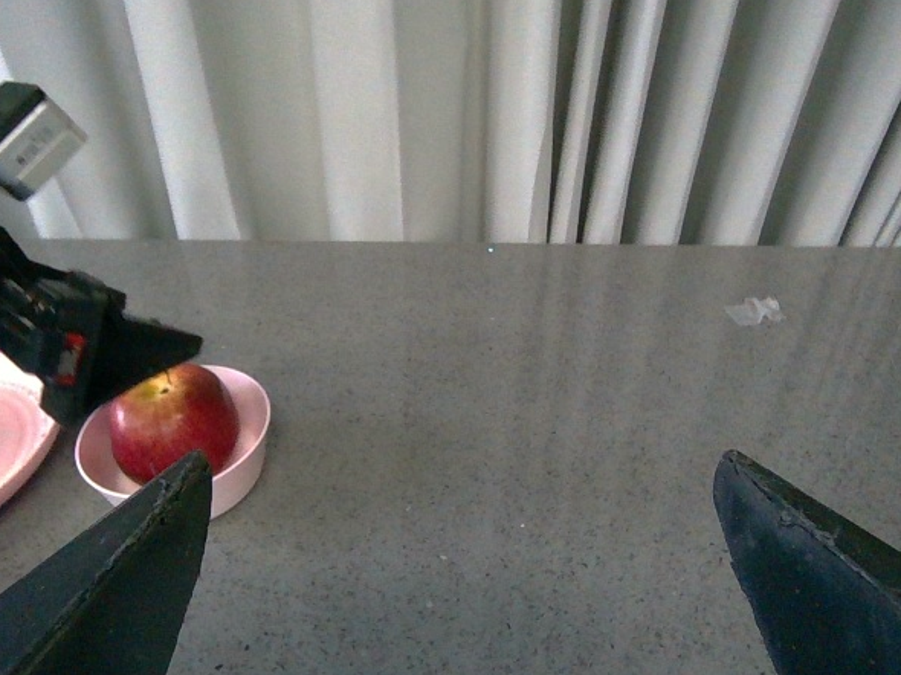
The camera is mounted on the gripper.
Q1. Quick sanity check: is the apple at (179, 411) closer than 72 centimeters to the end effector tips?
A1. Yes.

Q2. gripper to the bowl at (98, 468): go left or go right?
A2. Left.

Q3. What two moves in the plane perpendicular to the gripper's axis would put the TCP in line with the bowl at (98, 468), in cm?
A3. 20 centimeters left / 18 centimeters down.

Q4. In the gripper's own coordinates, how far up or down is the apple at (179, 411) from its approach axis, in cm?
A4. 15 centimeters down.

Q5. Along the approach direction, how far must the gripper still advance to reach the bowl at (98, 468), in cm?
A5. 19 centimeters.

